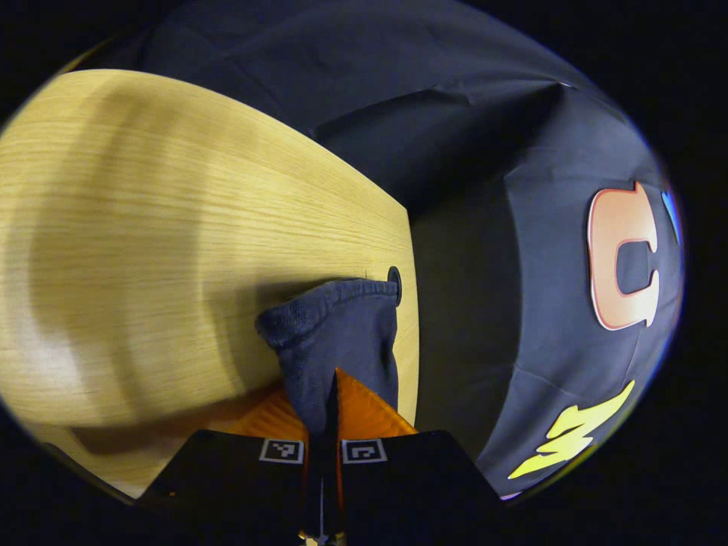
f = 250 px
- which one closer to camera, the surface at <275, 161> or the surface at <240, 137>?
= surface at <240, 137>
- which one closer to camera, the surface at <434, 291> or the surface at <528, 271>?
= surface at <528, 271>
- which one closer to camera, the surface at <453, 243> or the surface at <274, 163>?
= surface at <274, 163>
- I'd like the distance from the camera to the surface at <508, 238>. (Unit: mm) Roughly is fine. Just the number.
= 346
